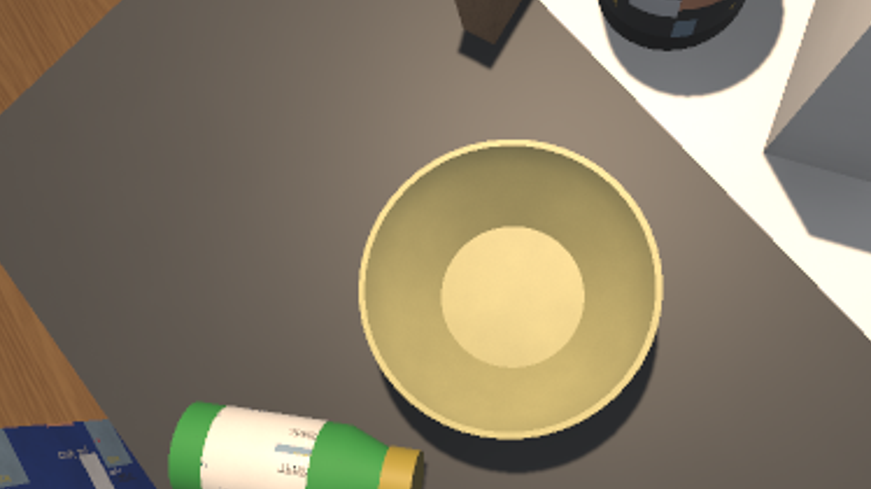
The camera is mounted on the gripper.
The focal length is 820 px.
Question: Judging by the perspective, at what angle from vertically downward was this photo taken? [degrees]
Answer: 13

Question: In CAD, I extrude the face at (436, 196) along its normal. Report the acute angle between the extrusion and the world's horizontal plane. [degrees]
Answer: 32

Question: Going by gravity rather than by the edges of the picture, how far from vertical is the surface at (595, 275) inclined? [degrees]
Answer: 38

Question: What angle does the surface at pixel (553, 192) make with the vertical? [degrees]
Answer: 34

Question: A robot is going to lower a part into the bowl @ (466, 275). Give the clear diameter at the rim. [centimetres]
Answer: 11

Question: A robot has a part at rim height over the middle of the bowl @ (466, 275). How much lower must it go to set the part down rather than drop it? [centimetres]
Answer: 4

